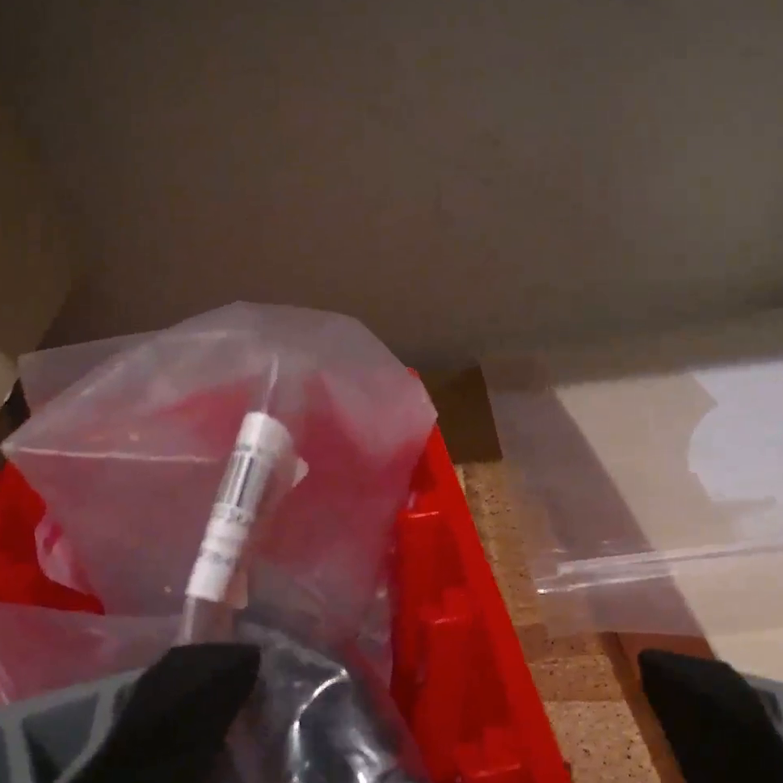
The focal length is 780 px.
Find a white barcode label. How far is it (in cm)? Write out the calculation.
Location: (263, 445)
Edges: (207, 600), (274, 418)
Size in the image = sqrt((274 - 207)**2 + (600 - 418)**2) = 194 px
True size ~ 3.3 cm
Distance = focal length * true size / size in the image = 780 * 3.3 / 194 = 13.3 cm
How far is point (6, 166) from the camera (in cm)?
25.4
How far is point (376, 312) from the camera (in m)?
0.38
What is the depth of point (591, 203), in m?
0.37
